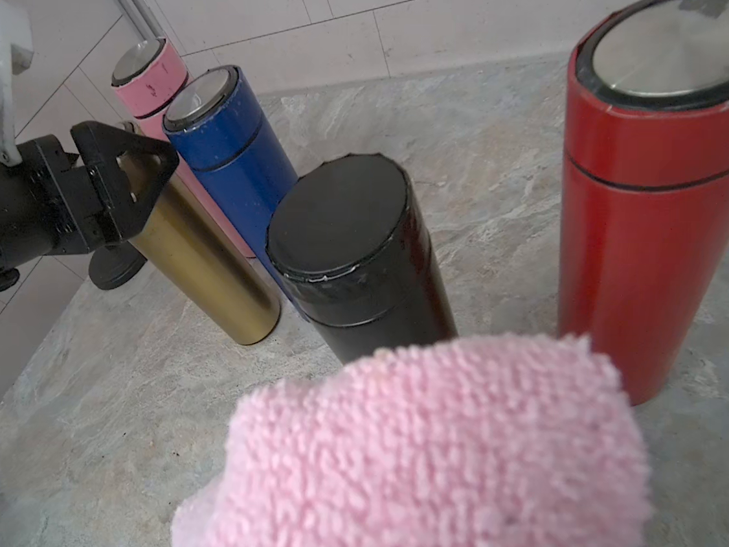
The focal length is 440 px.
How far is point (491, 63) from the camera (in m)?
0.530
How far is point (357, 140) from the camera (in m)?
0.577
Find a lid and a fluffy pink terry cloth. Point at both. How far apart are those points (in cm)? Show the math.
Lid: at (140, 55), depth ≈ 39.4 cm
Fluffy pink terry cloth: at (425, 506), depth ≈ 5.0 cm
Offset across the image ≈ 29.6 cm
Depth offset = 39.4 - 5.0 = 34.4 cm
Distance = √(offset across the image² + depth offset²) = √(29.6² + 34.4²) = 45.4 cm
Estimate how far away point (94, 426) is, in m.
0.528
